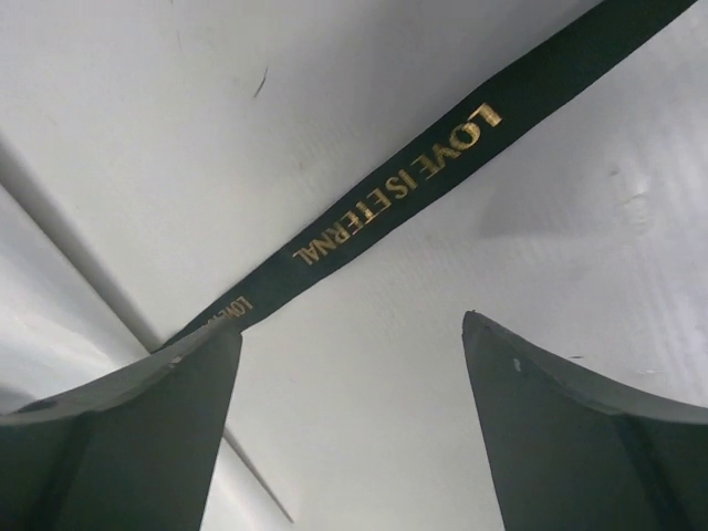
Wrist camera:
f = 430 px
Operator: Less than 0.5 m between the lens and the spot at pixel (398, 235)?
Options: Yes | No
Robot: Yes
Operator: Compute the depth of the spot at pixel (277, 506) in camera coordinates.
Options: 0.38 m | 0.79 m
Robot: 0.38 m
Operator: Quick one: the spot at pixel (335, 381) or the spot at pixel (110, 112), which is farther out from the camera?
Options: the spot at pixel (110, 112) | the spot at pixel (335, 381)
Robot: the spot at pixel (335, 381)
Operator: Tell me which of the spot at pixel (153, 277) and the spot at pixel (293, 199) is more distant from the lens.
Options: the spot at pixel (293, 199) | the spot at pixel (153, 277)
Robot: the spot at pixel (153, 277)
